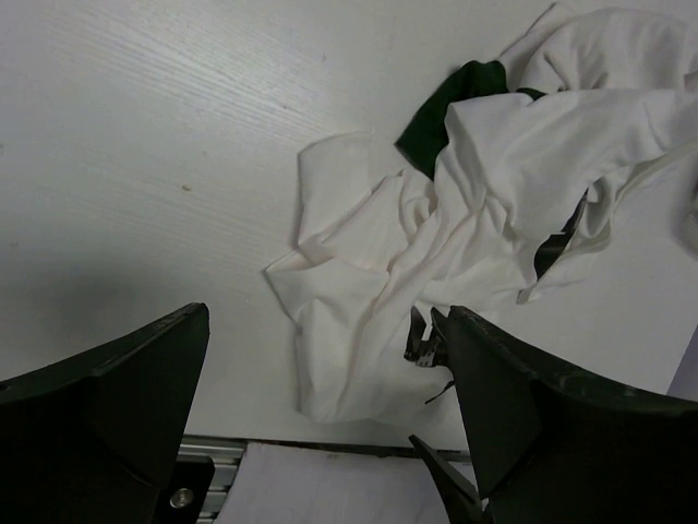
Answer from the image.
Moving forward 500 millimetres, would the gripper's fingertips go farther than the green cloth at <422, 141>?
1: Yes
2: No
1

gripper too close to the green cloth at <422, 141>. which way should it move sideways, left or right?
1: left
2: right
1

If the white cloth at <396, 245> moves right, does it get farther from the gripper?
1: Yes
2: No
1

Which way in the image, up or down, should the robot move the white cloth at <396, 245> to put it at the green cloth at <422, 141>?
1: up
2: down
1

